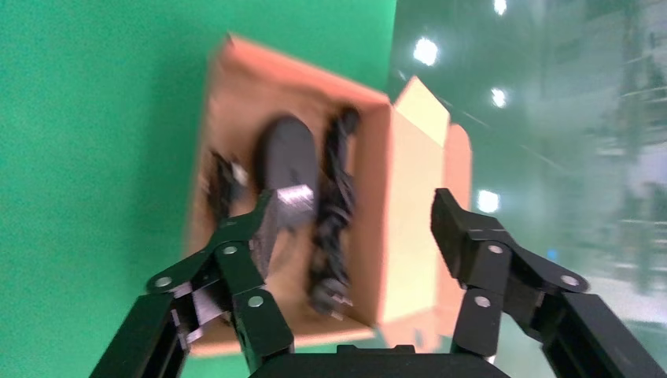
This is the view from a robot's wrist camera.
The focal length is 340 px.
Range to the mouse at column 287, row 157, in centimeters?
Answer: Around 31.1 cm
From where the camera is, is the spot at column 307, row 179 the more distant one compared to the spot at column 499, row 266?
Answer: Yes
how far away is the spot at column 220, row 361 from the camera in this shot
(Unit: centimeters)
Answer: Around 28.8 cm
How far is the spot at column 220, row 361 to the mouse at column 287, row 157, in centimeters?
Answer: Around 18.5 cm
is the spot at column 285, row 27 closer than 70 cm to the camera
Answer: Yes
